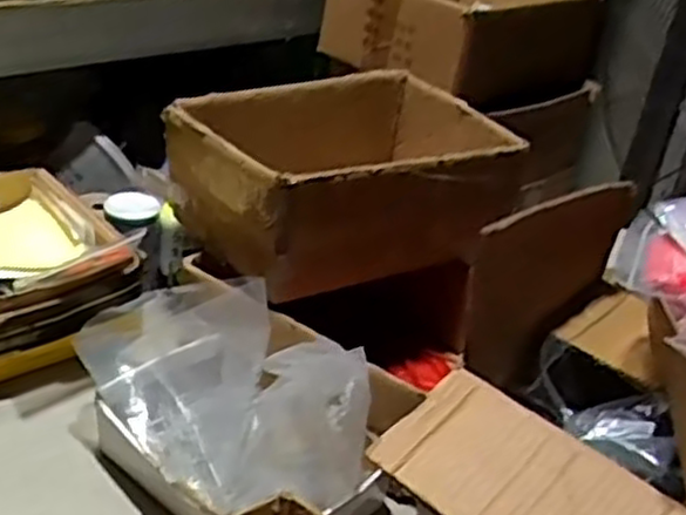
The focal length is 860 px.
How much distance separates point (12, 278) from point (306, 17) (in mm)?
588

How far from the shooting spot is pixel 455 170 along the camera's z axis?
91.1 centimetres

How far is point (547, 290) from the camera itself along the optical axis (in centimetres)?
77.0

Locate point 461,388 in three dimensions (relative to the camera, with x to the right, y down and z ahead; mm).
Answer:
(92, 103, 673)

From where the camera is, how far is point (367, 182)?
2.784ft

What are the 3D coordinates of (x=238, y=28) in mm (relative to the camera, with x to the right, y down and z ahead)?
(-144, -316, 1180)

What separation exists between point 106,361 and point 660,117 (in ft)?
6.522

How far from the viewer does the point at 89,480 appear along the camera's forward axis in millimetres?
785

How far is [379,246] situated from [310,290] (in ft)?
0.309

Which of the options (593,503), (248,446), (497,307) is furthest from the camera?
(248,446)

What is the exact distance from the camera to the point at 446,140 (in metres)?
1.044

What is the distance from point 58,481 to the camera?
30.72 inches

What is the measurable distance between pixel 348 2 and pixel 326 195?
406 mm

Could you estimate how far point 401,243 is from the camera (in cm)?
95.0

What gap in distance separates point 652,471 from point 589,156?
130.9 centimetres

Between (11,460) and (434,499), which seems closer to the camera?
(434,499)

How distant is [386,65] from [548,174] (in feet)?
1.079

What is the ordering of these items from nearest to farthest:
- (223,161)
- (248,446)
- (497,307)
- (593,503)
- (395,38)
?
1. (593,503)
2. (497,307)
3. (248,446)
4. (223,161)
5. (395,38)

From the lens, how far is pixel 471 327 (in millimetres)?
696

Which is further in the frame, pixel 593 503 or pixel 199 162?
pixel 199 162

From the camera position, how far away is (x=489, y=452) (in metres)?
0.633

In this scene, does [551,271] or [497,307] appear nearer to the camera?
[497,307]

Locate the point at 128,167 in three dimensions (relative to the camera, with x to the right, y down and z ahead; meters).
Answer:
(-0.279, -0.117, 1.099)
